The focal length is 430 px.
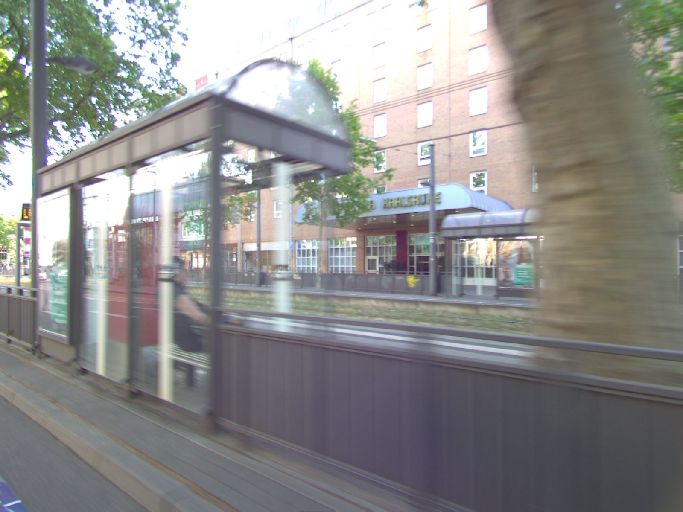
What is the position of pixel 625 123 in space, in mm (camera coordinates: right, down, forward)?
(1586, -724, 2488)

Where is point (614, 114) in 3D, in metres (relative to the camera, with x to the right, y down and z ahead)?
(1.54, -0.78, 2.51)

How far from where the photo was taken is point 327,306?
16.0 metres

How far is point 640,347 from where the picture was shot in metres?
8.39

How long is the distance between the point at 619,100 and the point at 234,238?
8.73 feet

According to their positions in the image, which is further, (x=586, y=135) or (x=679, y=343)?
(x=679, y=343)

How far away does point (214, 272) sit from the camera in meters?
3.17

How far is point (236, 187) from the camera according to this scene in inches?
232

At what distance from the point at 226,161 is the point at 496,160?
2806cm

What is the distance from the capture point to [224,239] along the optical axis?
3.28 meters

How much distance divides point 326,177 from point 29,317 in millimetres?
5107

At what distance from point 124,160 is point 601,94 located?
3998 mm

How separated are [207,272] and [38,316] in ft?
12.6

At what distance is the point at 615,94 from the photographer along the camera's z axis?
99.4 inches

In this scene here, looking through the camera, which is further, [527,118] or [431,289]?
[431,289]

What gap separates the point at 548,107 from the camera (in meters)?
2.70

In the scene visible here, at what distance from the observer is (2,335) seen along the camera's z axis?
22.9ft

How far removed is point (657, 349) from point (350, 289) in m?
13.7

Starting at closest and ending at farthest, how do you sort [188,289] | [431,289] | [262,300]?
1. [188,289]
2. [431,289]
3. [262,300]

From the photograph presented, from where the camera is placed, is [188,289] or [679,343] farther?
[679,343]

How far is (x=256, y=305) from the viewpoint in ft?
55.2

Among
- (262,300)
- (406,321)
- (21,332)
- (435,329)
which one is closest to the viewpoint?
(21,332)

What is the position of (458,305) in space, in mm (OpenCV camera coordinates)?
(3759, 1561, 13981)
